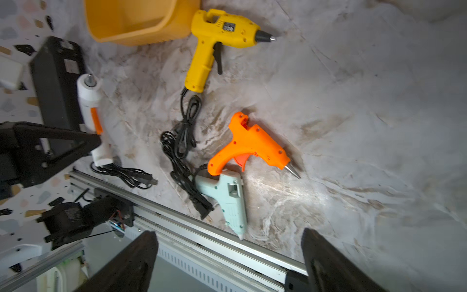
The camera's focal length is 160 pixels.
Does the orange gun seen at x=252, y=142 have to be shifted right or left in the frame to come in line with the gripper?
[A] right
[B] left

B

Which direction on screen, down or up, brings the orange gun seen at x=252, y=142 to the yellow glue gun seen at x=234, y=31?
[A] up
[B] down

A

